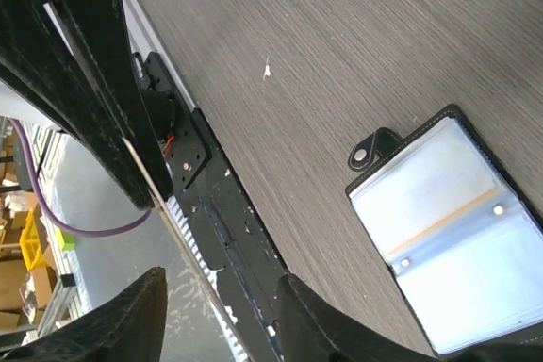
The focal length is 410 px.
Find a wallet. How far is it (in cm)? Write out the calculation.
Pixel: (496, 285)
Endpoints: (397, 285), (533, 208)
Apparent size = sqrt((533 - 397)^2 + (285 - 208)^2) = 156 px
True size ≈ 10.0 cm
Distance = focal length * true size / apparent size = 410 * 10.0 / 156 = 26.3 cm
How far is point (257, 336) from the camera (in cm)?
43.7
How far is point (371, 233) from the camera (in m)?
0.320
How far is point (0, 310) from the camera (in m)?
3.284
